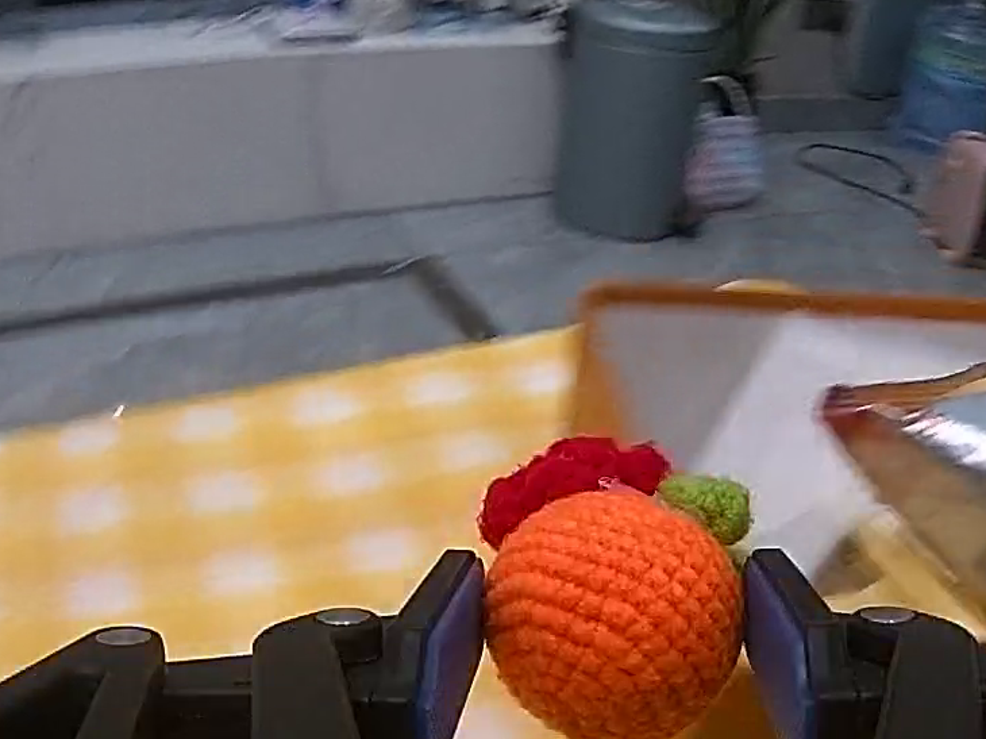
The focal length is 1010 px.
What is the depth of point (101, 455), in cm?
43.9
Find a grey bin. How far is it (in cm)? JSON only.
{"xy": [638, 57], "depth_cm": 162.7}
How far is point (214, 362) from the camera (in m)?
1.266
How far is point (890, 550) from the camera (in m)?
0.336
